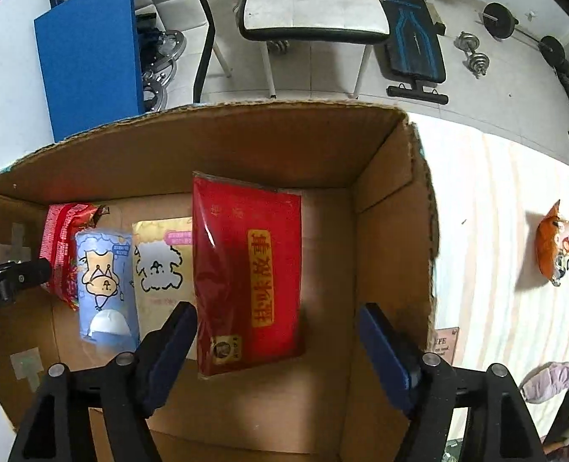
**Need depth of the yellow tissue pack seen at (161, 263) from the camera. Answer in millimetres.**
146 millimetres.

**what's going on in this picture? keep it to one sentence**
a black two-fingered gripper is over an open cardboard box holding a few colorful packets, with a striped surface beside it and some exercise gear in the background.

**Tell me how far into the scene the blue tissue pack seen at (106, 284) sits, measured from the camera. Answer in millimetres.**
165 millimetres.

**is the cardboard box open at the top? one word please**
yes

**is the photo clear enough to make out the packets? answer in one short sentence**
yes, it's bright and reasonably sharp, so the packets are easy to see.

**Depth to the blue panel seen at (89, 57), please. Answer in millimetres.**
379 millimetres.

